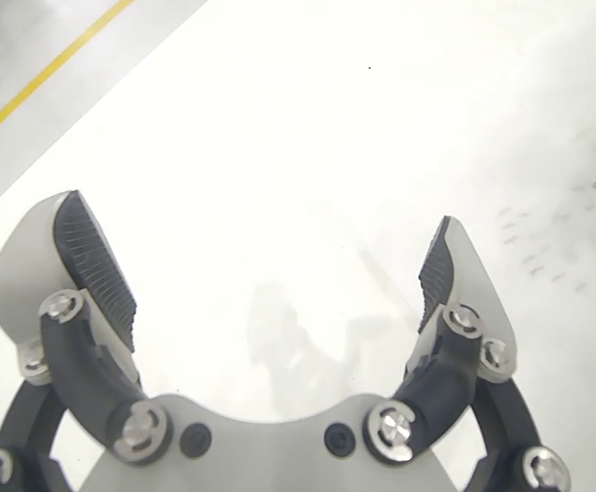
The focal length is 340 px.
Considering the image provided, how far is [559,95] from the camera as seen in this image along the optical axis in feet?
0.724

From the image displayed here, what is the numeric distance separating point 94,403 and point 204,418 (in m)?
0.021

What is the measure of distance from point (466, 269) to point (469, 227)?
4.87 inches

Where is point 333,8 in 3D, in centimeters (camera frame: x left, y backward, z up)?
(-3.3, -28.1, 21.2)

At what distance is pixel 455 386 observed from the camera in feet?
0.252

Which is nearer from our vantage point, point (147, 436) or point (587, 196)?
point (147, 436)

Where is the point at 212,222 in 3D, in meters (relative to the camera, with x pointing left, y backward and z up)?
(0.065, -0.256, 0.018)

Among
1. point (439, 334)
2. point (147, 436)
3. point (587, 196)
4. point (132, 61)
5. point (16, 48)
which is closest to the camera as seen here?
point (147, 436)

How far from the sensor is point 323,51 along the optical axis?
0.271 metres

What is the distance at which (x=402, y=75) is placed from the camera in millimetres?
250

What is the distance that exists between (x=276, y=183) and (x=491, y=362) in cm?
19.2

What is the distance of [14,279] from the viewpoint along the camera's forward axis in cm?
7.5

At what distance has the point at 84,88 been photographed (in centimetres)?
141.4

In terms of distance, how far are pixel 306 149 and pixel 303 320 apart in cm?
12.4

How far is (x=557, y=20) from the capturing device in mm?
233

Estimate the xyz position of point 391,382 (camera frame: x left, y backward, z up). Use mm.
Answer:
(-54, -208, -78)

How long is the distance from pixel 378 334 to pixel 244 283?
9.4 centimetres

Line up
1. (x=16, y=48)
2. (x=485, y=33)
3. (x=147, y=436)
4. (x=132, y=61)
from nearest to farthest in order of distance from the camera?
(x=147, y=436), (x=485, y=33), (x=132, y=61), (x=16, y=48)

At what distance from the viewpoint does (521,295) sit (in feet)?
0.660

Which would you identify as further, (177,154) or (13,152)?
(13,152)

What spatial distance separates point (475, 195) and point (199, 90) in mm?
242

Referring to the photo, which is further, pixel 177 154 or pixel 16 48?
pixel 16 48

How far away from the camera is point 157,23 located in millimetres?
1415
